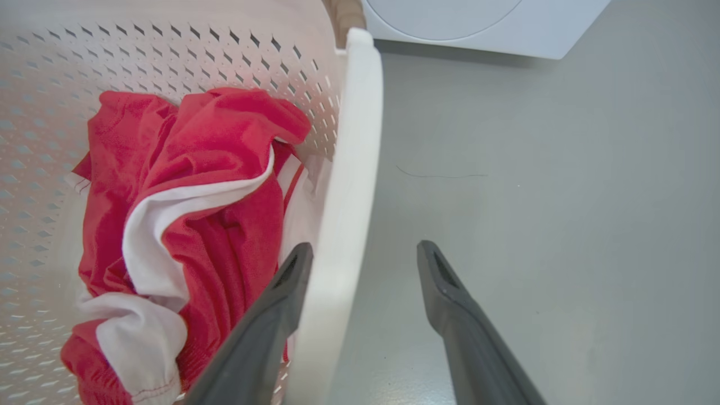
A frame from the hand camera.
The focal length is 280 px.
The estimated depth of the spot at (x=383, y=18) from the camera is 0.174 meters.
